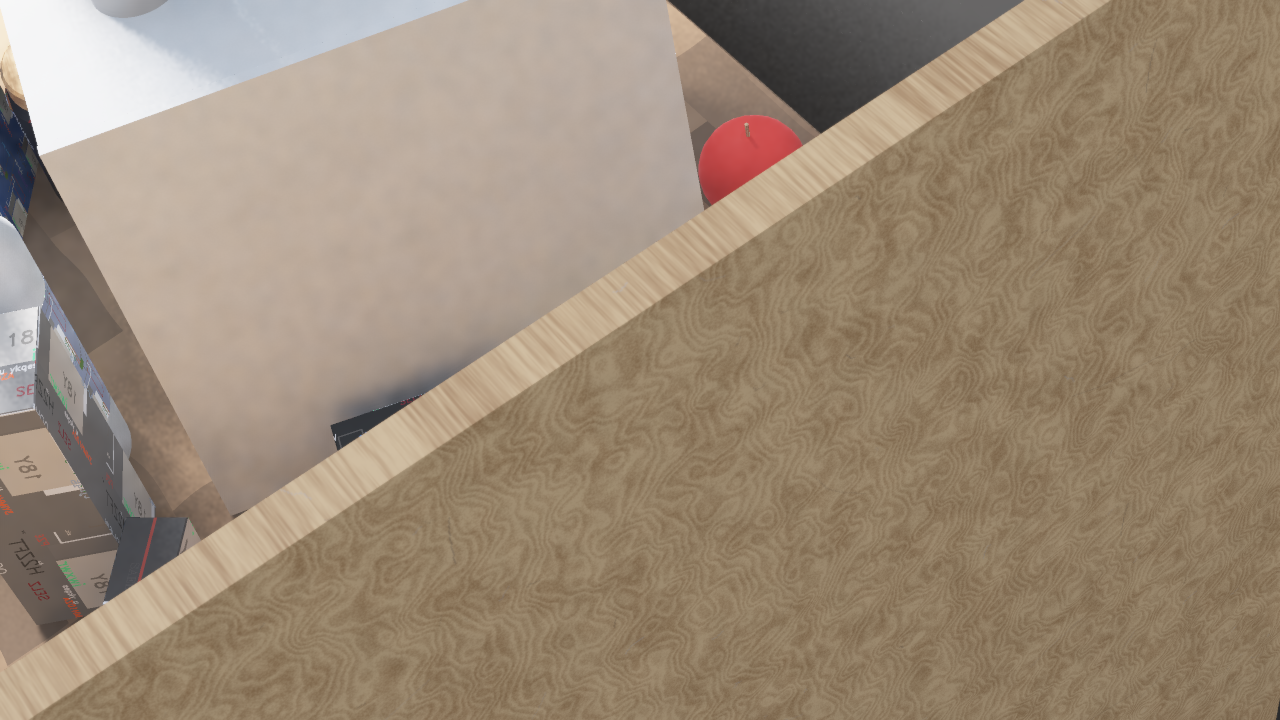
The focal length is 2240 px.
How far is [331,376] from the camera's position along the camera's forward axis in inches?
49.66

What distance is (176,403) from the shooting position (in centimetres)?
123.3

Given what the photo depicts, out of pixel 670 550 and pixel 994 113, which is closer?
pixel 994 113

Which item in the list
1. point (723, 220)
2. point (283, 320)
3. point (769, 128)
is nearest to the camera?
point (723, 220)

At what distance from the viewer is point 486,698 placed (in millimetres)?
801

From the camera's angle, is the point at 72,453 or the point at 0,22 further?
the point at 0,22

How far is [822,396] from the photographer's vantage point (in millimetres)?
811

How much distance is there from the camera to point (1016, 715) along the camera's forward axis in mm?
1120

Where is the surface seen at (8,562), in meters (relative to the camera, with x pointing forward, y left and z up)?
(1.241, 0.349, -0.112)

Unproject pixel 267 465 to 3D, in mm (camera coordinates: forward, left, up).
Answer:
(1300, 216, -61)

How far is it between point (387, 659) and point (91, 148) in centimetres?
42.5

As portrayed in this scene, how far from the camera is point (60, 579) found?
1261mm

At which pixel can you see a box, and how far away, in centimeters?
(57, 477), 118.5 centimeters

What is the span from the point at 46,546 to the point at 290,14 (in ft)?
1.114

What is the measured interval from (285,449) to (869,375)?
556 millimetres

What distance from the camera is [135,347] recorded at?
1.410 metres

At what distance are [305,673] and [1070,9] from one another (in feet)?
1.110

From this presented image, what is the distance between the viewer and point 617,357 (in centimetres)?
71.8
